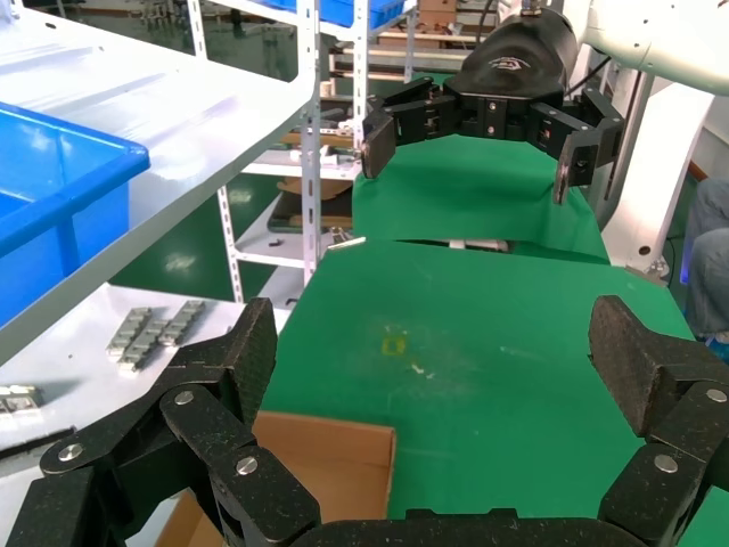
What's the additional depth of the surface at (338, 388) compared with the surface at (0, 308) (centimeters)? 34.4
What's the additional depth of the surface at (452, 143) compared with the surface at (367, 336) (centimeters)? 72.0
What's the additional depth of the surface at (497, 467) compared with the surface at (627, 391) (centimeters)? 40.5
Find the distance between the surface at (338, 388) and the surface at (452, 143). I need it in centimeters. 100.2
